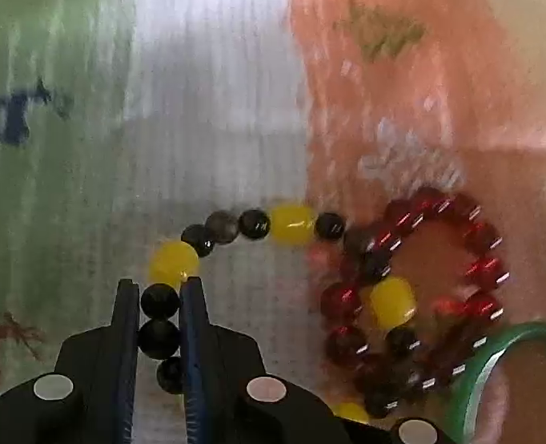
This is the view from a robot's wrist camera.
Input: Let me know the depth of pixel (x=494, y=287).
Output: 6.5 in
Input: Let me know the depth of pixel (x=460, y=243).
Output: 6.7 in
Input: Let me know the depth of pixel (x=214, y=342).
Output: 3.8 in
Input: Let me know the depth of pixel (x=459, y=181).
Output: 7.1 in
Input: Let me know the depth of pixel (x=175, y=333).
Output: 4.6 in
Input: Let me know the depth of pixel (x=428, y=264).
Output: 6.5 in
